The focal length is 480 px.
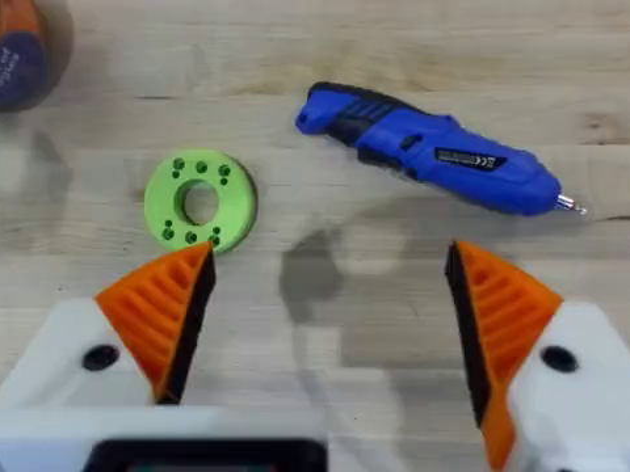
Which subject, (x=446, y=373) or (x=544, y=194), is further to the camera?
(x=446, y=373)

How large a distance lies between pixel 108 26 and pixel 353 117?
0.24 m

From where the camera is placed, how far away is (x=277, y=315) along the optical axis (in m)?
0.40

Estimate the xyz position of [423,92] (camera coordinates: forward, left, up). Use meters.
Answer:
(0.393, -0.089, 0.119)

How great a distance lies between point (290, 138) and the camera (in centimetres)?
40.2

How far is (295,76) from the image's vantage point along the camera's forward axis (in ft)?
1.32

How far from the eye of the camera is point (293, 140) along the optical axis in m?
0.40

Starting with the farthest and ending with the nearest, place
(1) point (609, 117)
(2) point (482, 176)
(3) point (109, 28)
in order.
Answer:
(3) point (109, 28) > (1) point (609, 117) > (2) point (482, 176)

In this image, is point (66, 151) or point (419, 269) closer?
point (419, 269)

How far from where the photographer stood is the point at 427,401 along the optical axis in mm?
387

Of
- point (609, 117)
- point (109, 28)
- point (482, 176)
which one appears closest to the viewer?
point (482, 176)

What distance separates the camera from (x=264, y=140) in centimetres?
40.4

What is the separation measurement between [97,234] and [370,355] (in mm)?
254

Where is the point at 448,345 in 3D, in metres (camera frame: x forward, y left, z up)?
(0.386, -0.107, -0.088)

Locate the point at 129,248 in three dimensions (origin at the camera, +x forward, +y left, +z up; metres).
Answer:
(0.412, 0.159, -0.011)

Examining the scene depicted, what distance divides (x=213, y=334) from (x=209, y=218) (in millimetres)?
98

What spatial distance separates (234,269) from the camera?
404 millimetres

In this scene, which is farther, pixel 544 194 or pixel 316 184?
pixel 316 184

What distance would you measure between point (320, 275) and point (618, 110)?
0.27 meters

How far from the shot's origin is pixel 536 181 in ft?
1.13

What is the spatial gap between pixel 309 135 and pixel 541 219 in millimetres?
200

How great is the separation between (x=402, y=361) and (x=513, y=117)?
217mm

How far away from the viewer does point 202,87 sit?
1.344 ft
